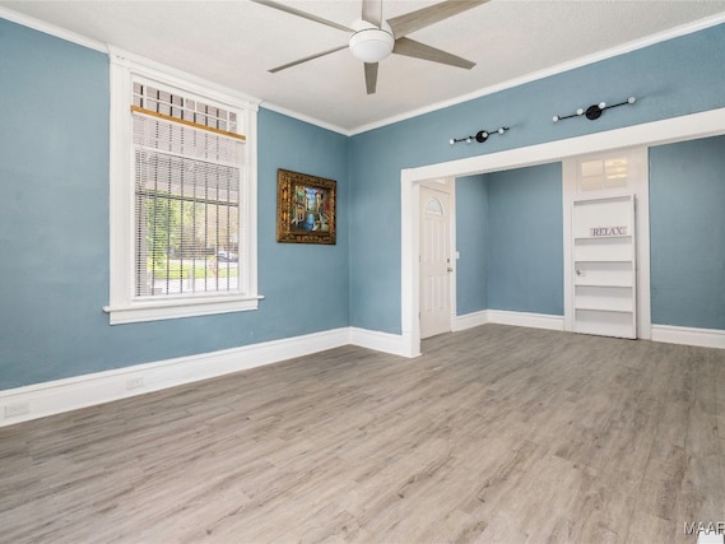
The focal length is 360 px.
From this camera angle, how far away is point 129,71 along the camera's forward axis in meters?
3.22

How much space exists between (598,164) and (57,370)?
7.49 meters

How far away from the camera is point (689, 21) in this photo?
281cm

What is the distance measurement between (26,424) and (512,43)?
16.3 feet

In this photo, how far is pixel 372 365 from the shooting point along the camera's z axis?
14.0 feet

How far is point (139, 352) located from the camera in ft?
10.9

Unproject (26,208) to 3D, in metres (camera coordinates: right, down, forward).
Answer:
(-2.62, -0.50, 2.74)

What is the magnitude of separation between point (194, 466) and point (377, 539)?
1.23 metres

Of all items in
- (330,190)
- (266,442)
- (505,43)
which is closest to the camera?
(266,442)

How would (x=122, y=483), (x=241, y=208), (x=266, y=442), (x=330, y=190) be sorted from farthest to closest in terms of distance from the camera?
(x=330, y=190)
(x=241, y=208)
(x=266, y=442)
(x=122, y=483)

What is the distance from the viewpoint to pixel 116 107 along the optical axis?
10.3 feet

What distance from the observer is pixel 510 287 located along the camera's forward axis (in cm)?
698

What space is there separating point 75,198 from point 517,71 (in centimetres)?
423

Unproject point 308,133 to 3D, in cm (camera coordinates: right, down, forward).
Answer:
(-72, -187, 479)

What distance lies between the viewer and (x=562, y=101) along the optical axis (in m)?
3.45

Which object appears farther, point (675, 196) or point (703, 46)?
point (675, 196)

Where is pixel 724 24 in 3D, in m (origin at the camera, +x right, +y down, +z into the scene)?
(2.76, -1.88, 2.75)

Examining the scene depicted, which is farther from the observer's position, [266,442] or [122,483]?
[266,442]

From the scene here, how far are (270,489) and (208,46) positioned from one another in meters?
3.49

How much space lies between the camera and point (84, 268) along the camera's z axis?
3.01 metres

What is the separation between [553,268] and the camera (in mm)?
6412

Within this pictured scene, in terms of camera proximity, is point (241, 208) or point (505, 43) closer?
point (505, 43)

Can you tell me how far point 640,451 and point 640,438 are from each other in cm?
21
